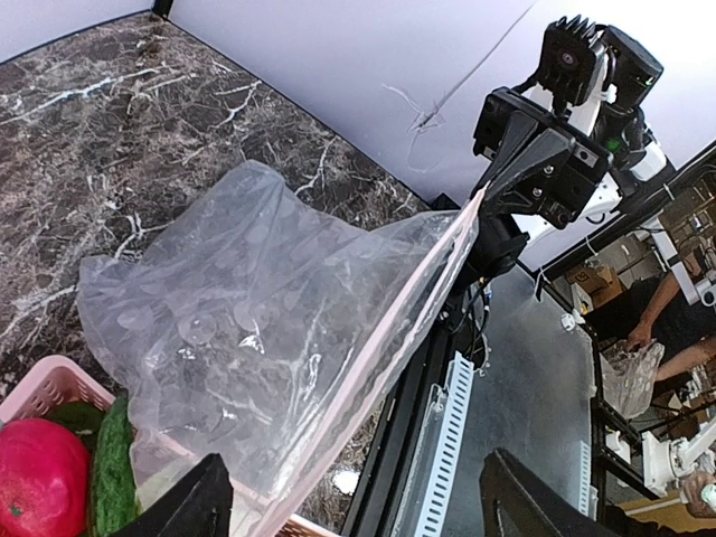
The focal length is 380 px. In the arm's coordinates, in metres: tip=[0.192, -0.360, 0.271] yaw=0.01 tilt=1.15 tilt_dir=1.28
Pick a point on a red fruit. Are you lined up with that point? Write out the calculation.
Red fruit: pixel (43, 458)
Going straight down, the gripper lands at: (192, 491)
Offset right in the picture ≈ -0.107 m
Offset up in the picture ≈ -0.006 m (measured parallel to the ground, though from here the point appears above the landing spot)
Picture right, in the arm's axes = (cos(yaw), sin(yaw)) = (cos(0.01), sin(0.01)) = (1.000, 0.010)
Picture up, in the arm's axes = (-sin(yaw), cos(yaw)) = (-0.010, 1.000)
Move = offset right * picture right + offset up * picture up = -0.107 * (1.000, 0.010) + (-0.006) * (-0.010, 1.000) = (-0.107, -0.007) m
Target = tip + move = (0.192, -0.360) + (-0.107, -0.007) = (0.085, -0.367) m
Distance to move = sqrt((-0.107)^2 + (-0.007)^2) = 0.107 m
Lined up (within 0.02 m)? 0.107 >= 0.02, so no
